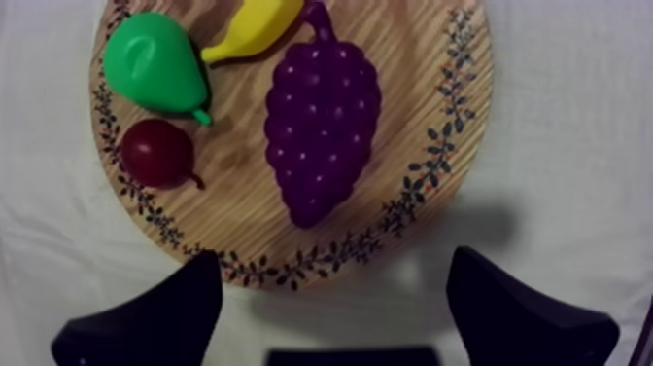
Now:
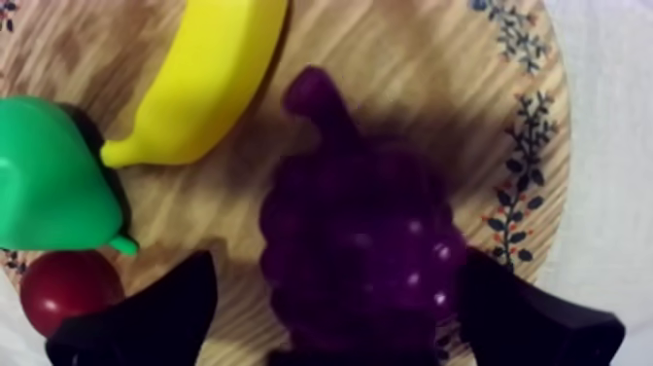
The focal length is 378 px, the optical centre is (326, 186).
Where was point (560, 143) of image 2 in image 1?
[482, 37]
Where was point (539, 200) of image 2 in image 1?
[474, 74]
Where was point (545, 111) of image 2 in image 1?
[469, 19]
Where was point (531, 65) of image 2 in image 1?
out of view
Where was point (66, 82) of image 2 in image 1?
[179, 20]
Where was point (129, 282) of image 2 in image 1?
[200, 151]
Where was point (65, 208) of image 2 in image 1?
[175, 73]
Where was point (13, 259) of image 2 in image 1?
[111, 144]
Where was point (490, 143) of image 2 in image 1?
[434, 40]
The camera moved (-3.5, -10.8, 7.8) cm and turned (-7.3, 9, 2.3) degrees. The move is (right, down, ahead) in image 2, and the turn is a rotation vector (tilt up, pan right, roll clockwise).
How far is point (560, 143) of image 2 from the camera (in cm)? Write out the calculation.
In image 1: (482, 37)
Lens distortion: too large to triangulate
Depth ≈ 13.5 cm
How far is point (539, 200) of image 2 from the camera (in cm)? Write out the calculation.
In image 1: (474, 74)
Lens distortion: too large to triangulate
Depth ≈ 14.3 cm
